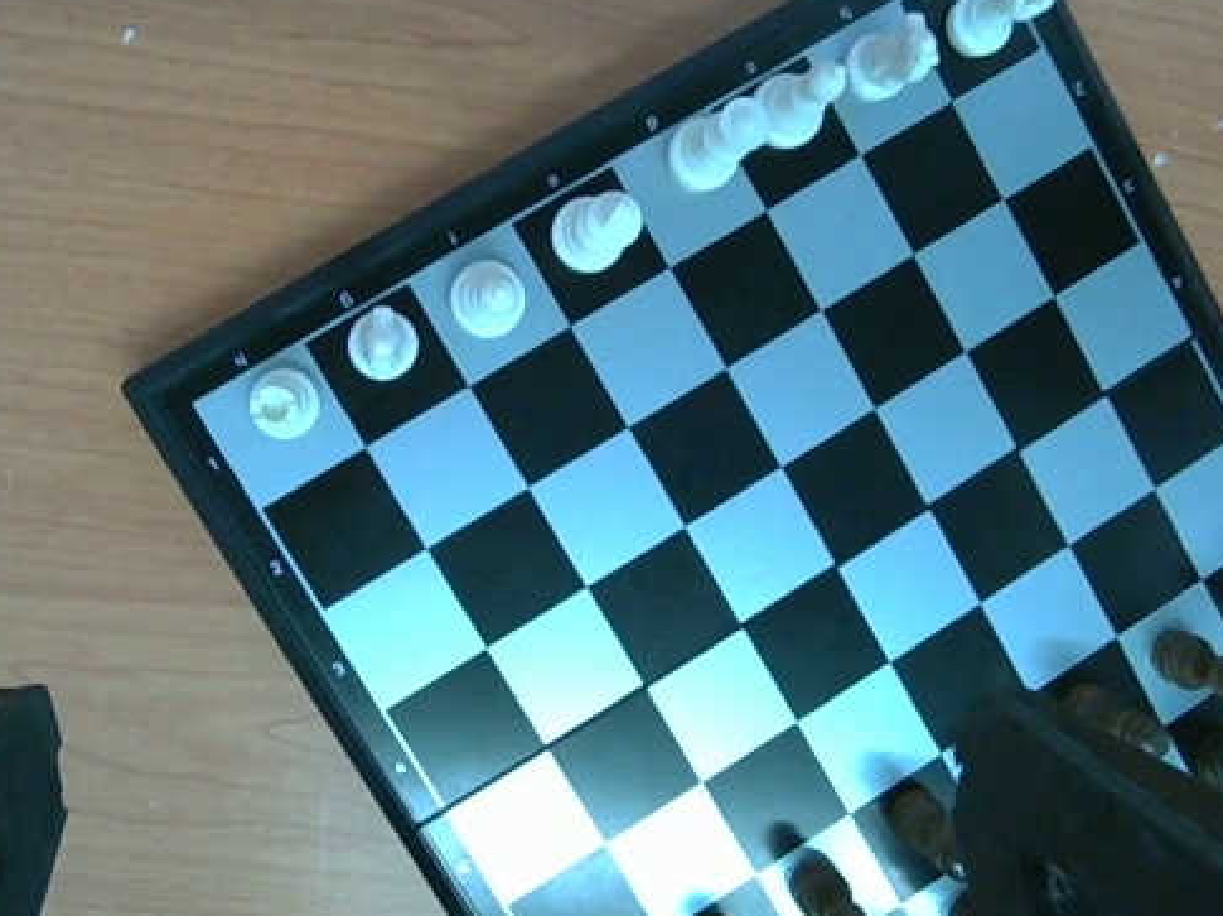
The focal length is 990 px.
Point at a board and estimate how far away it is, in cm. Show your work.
Location: (639, 589)
Opposite edges: (371, 788), (1219, 311)
Apparent size = sqrt((1219 - 371)^2 + (788 - 311)^2) = 973 px
Physical size ≈ 27.9 cm
Depth = focal length * physical size / apparent size = 990 * 27.9 / 973 = 28.4 cm
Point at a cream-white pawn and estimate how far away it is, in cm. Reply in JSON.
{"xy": [979, 23], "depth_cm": 26.6}
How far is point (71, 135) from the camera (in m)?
0.266
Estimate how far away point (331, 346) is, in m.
0.258
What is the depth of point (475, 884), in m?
0.266
